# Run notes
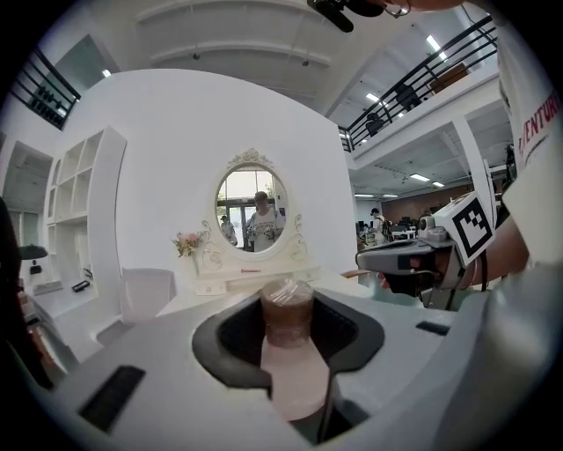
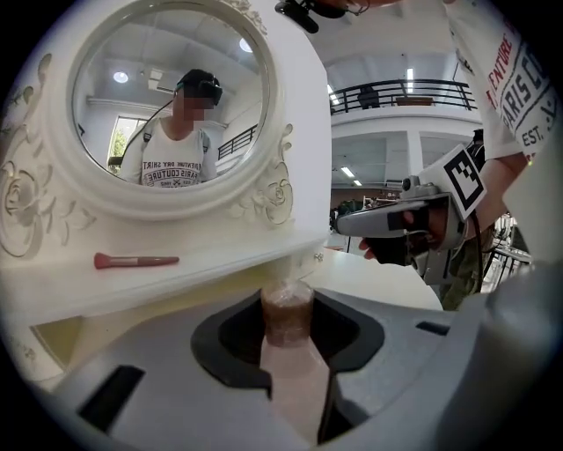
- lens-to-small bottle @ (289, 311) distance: 70 millimetres
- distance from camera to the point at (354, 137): 2334 millimetres
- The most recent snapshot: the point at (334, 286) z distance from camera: 261 millimetres
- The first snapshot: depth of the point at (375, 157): 2840 millimetres
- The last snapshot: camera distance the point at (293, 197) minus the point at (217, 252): 236 millimetres
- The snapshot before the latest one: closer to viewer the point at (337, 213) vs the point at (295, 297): the point at (295, 297)
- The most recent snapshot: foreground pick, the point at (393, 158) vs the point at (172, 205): the point at (172, 205)
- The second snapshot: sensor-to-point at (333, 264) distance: 379 millimetres
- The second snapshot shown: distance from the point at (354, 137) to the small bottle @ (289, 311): 3320 millimetres
